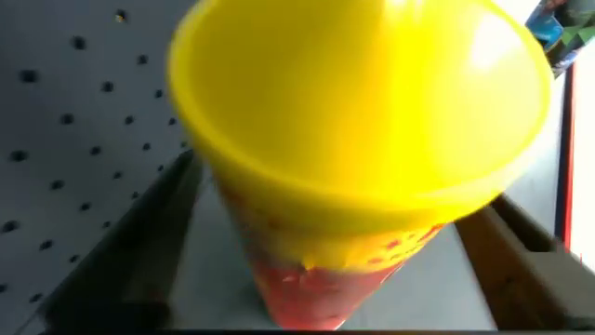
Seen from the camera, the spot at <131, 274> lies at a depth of 72mm.
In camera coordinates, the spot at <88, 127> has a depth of 166mm.
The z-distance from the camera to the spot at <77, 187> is 175mm.
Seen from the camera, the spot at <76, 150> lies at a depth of 166mm.
